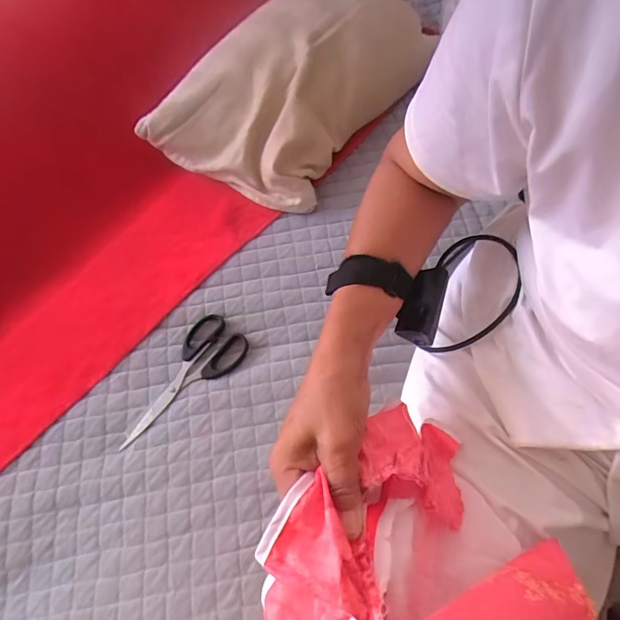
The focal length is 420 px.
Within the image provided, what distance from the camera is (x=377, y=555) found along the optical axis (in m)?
0.243

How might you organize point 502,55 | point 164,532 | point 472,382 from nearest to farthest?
point 502,55 < point 472,382 < point 164,532

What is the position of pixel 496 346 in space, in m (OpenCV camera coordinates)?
(0.164, 0.032, 0.356)

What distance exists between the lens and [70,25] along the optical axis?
0.796m

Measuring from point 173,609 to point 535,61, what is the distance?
482 mm

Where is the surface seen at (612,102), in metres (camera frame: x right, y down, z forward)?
(0.128, -0.087, 0.170)

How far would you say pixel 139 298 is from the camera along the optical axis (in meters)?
0.515

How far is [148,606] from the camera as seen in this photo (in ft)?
1.258

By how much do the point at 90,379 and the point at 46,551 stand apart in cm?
17.0

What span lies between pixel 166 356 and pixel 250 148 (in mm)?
275

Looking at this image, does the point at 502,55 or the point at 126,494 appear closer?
the point at 502,55

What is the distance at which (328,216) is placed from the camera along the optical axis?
1.819ft

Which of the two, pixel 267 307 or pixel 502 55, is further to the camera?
pixel 267 307

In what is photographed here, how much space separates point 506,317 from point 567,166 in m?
0.181

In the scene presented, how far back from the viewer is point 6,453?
1.505ft

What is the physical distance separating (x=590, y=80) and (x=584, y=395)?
0.779 ft

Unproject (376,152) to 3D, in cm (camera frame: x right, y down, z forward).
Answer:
(9.8, -22.9, 60.8)

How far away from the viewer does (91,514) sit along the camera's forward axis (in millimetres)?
425

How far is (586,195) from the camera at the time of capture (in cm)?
20.7

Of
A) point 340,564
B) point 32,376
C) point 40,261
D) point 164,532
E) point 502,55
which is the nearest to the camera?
point 502,55

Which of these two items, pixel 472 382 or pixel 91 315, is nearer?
pixel 472 382

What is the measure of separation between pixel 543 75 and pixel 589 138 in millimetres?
36

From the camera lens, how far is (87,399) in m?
0.469
